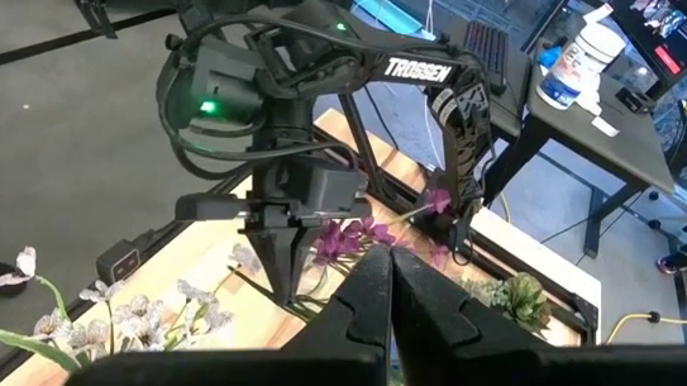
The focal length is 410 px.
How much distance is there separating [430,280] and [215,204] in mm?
257

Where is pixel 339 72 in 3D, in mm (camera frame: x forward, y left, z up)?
(337, 3, 99)

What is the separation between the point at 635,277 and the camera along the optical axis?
2.318 meters

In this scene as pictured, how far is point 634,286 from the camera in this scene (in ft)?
7.423

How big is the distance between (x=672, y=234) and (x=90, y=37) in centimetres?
378.0

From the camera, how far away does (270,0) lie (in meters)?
2.943

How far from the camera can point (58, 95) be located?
1837mm

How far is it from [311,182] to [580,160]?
128.13 inches

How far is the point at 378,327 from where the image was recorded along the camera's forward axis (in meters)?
0.064

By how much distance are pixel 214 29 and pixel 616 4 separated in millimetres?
1403

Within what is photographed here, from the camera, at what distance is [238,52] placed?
32.5 centimetres

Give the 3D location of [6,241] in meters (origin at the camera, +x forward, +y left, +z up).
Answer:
(1.391, 1.124, -0.160)

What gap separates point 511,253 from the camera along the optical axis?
33.82 inches

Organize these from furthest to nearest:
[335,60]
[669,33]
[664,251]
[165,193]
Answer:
[664,251]
[165,193]
[669,33]
[335,60]

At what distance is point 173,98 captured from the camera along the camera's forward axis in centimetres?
32.0

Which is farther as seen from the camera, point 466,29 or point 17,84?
point 17,84

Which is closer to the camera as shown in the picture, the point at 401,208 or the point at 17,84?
the point at 401,208

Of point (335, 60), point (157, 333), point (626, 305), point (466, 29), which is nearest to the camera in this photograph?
point (157, 333)

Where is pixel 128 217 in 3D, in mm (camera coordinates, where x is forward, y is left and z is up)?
(1580, 819, -91)

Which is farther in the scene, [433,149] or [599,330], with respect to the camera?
[433,149]

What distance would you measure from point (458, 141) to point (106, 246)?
1.383 metres

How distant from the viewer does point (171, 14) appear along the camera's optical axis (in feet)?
8.302

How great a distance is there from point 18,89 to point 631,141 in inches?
92.46
